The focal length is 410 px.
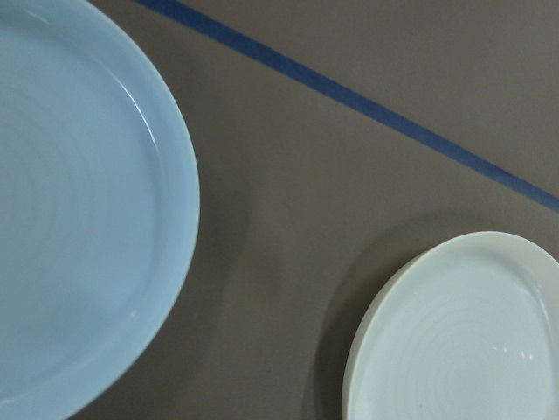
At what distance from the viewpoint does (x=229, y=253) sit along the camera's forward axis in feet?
0.613

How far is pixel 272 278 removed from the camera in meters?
0.193

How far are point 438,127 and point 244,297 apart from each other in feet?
0.469

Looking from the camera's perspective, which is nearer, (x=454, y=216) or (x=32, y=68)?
(x=32, y=68)

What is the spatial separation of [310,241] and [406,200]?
0.199 feet

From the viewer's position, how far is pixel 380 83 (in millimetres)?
218

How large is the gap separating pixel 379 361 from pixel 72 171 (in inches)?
6.57

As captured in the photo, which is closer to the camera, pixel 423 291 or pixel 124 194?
pixel 124 194

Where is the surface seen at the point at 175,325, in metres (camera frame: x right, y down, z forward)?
(-0.045, 0.047, 0.178)

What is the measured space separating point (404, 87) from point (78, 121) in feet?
0.533

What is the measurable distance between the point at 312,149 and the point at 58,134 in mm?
111

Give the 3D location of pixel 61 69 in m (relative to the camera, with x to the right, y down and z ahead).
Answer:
(-0.085, -0.058, 0.161)

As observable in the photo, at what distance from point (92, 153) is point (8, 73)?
0.132 ft

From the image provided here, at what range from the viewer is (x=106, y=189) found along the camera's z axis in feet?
0.545

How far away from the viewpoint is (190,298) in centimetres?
18.0

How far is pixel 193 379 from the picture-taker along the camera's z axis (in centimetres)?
18.0

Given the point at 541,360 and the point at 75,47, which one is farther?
the point at 541,360

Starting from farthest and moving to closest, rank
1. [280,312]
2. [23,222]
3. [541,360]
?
[541,360] > [280,312] > [23,222]

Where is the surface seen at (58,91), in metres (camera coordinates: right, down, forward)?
(-0.086, -0.049, 0.160)

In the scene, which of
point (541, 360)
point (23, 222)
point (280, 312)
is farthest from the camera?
point (541, 360)

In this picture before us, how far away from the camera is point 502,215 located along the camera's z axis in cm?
24.5

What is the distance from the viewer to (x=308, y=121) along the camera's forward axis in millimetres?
202

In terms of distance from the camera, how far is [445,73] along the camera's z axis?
0.757ft
